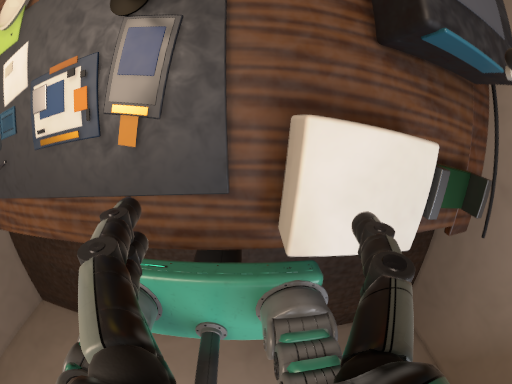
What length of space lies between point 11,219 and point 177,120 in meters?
0.915

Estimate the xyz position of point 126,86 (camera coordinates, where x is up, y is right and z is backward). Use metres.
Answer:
(0.238, -0.292, -0.393)

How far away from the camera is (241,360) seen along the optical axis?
1507 millimetres

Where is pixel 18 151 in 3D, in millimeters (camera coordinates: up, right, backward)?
(137, -802, -412)

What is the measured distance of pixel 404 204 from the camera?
405 mm

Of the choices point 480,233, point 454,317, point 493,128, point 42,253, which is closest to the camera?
point 493,128

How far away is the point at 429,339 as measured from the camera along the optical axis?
1.282 meters

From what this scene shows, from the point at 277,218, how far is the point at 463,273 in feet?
5.899

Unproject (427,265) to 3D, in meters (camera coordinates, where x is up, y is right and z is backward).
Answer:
(-0.703, 1.641, -1.557)

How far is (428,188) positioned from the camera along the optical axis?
1.299 feet

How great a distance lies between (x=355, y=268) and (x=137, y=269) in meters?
1.790

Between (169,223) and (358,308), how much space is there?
1.762 feet

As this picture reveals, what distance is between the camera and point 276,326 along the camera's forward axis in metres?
0.383

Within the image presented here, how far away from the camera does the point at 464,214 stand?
0.592 m

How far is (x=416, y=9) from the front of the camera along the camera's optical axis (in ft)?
0.745

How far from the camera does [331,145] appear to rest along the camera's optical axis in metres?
0.356

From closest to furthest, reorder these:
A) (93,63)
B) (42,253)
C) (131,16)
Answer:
(131,16) < (93,63) < (42,253)

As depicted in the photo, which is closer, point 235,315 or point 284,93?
point 284,93

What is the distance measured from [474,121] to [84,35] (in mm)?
1242

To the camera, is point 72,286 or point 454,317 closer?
point 454,317

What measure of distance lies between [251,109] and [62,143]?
1.711 feet

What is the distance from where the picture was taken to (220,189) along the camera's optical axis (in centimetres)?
49.6

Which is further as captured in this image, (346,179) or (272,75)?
(272,75)
